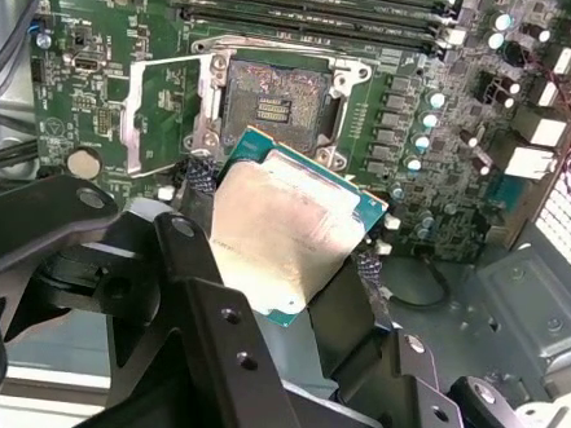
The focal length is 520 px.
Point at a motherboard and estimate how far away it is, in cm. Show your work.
Location: (390, 73)
Endpoints: (36, 112), (558, 112)
Size in pixels = 558 − 36 = 522 px
True size ≈ 30.2 cm
Distance from the camera = focal length × true size / size in pixels = 520 × 30.2 / 522 = 30.1 cm
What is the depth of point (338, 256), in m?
0.145
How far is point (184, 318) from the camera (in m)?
0.086
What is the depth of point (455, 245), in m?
0.358
